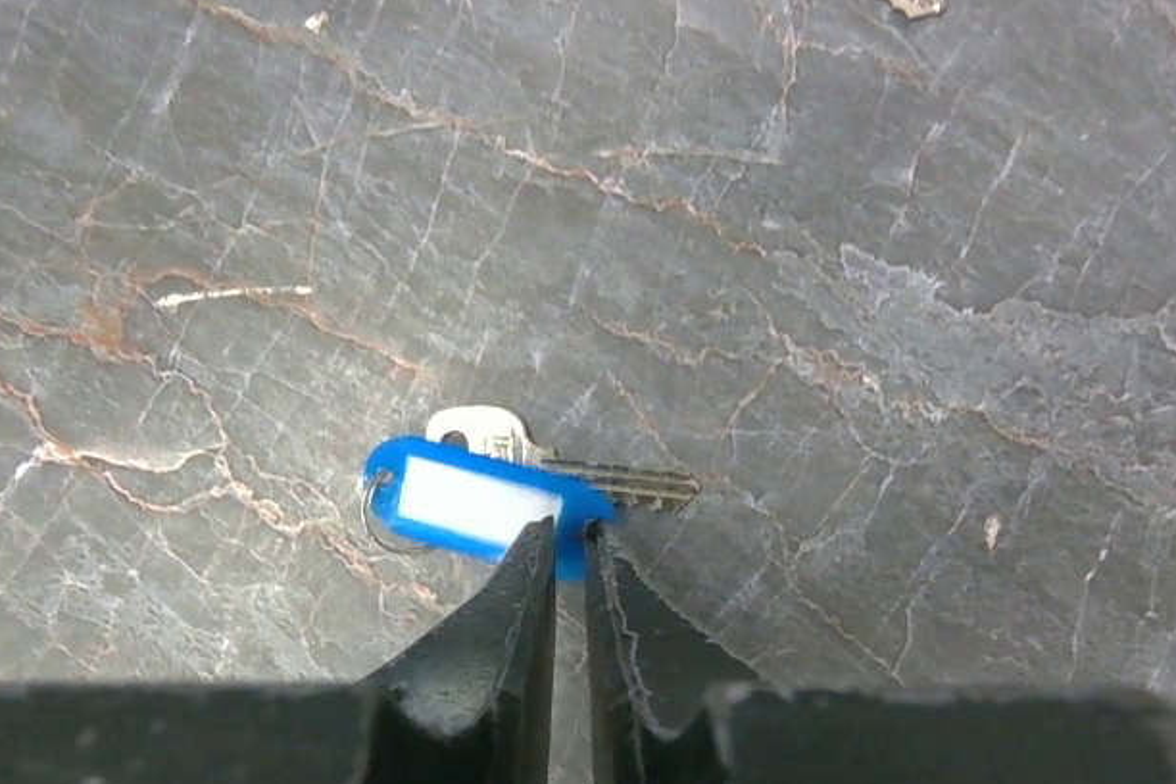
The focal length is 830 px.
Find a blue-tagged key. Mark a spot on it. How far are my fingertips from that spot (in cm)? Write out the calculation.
Where the fingertips would meet: at (569, 538), depth ≈ 15.0 cm
Blue-tagged key: at (454, 500), depth ≈ 15.1 cm
Ahead = object depth - fingertip depth = 15.1 - 15.0 = 0.1 cm
Right of the fingertips ≈ -2.1 cm
Down from the fingertips ≈ -0.7 cm
Straight-line distance = √(ahead² + right² + down²) = √(0.1² + (-2.1)² + (-0.7)²) = 2.2 cm
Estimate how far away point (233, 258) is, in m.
0.169
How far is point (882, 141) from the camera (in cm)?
16.0
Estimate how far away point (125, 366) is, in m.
0.170
